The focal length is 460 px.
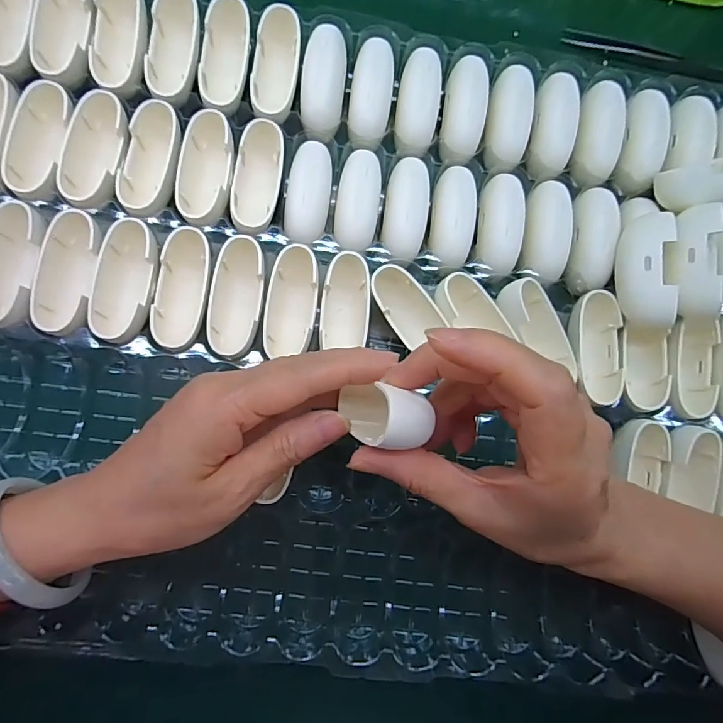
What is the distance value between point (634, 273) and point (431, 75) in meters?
0.175

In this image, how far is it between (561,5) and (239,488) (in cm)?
43.5

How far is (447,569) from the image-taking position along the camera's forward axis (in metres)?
0.273

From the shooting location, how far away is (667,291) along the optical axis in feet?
0.841

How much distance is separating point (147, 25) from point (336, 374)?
25.5 centimetres

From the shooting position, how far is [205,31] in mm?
279

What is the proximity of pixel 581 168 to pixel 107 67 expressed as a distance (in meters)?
0.306

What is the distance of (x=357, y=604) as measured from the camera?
0.264 m

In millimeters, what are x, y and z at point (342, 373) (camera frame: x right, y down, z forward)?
(-8, 5, 194)

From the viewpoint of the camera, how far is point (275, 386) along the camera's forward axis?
18.6 cm

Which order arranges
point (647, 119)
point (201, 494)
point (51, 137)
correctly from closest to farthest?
1. point (201, 494)
2. point (51, 137)
3. point (647, 119)

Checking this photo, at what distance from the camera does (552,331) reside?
0.274 m

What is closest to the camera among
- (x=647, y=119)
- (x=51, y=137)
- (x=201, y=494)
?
(x=201, y=494)

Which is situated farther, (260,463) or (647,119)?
(647,119)

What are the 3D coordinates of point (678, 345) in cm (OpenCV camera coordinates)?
(19.3, -1.0, 27.8)

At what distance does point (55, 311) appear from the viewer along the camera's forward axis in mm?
247

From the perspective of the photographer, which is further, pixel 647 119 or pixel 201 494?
pixel 647 119

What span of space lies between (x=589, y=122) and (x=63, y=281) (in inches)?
13.40

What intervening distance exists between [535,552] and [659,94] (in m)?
0.305

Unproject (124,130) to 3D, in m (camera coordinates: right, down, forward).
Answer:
(-0.140, -0.136, 0.269)

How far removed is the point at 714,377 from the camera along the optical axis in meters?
0.284

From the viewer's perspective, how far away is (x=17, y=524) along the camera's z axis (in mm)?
185

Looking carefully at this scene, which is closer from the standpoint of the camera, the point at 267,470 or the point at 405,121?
the point at 267,470
